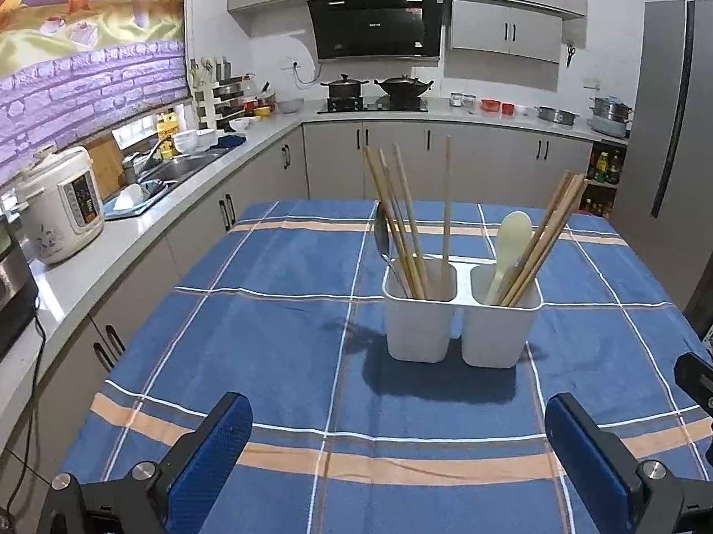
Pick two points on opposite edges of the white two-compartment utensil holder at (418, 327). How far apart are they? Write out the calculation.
True span: about 14.4 cm
Edges: (384, 305), (535, 317)
Apparent span = sqrt((535 - 384)^2 + (317 - 305)^2) = 151 px
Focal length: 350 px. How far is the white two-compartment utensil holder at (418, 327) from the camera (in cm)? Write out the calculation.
Depth = focal length * true span / apparent span = 350 * 14.4 / 151 = 33.4 cm
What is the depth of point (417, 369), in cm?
36.9
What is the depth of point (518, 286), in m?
0.348
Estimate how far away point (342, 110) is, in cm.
210.2
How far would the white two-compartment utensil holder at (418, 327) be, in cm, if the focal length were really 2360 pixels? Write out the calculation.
Depth = focal length * true span / apparent span = 2360 * 14.4 / 151 = 225.1 cm
